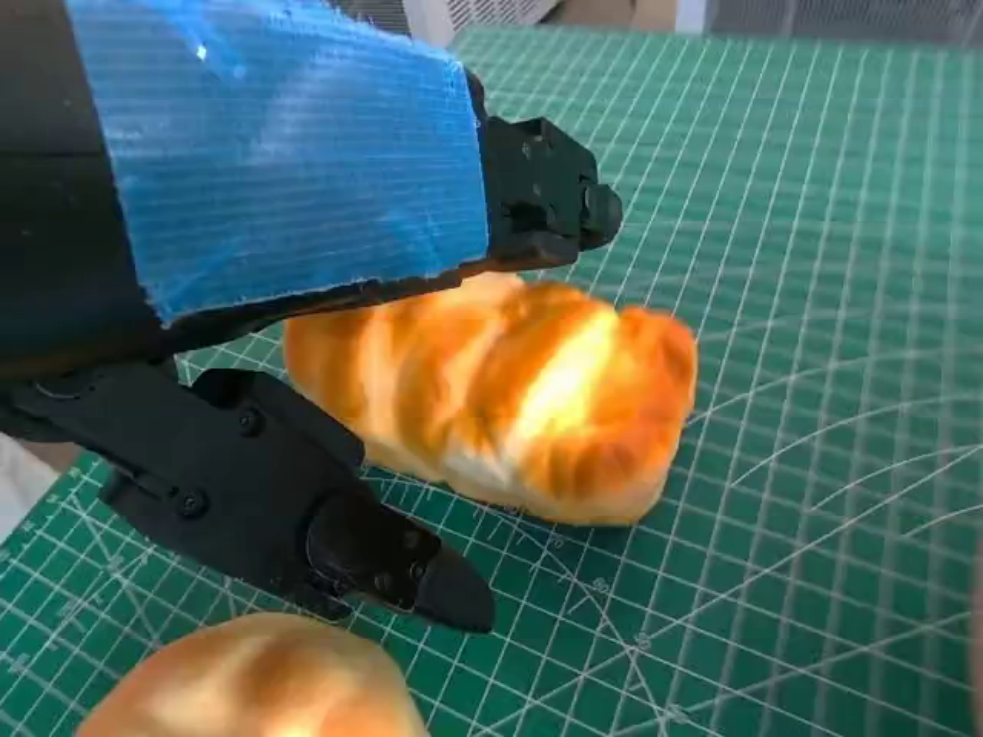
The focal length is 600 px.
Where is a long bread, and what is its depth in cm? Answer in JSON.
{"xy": [499, 393], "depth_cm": 14.0}
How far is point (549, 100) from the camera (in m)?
0.280
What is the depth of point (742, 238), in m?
0.208
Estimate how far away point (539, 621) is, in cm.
14.7
